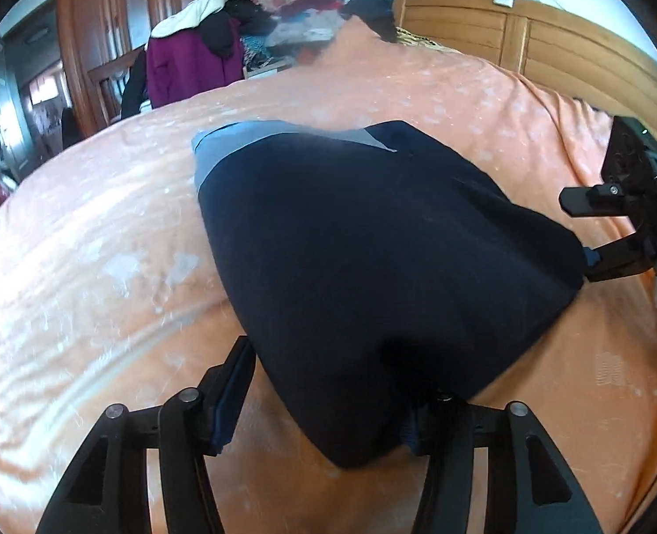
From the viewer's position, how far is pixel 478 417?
64mm

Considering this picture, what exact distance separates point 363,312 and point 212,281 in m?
0.114

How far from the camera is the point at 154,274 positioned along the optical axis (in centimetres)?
17.8

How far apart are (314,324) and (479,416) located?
71 mm

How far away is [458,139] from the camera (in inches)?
14.21

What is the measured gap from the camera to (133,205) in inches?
9.83

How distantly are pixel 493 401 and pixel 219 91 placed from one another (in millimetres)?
1064

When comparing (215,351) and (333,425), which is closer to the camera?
(333,425)

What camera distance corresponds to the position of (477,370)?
10.3cm

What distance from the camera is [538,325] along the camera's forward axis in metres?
0.110

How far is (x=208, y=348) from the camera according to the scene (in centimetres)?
13.8

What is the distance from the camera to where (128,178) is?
309 mm

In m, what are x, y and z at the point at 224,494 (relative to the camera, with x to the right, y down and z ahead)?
(-0.046, 0.102, 0.082)

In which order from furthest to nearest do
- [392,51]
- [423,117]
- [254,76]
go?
[254,76] > [392,51] > [423,117]

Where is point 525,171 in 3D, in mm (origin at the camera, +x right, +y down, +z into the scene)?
(282, -138, 294)

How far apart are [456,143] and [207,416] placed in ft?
1.419

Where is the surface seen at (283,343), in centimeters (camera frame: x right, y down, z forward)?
(-1.9, 3.2, 10.8)

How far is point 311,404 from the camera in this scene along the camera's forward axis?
0.099 meters

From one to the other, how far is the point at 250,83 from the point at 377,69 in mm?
455

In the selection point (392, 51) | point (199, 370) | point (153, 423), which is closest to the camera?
point (153, 423)

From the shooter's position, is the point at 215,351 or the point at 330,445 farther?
the point at 215,351

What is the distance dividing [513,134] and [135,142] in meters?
0.779

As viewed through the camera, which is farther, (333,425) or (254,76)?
(254,76)
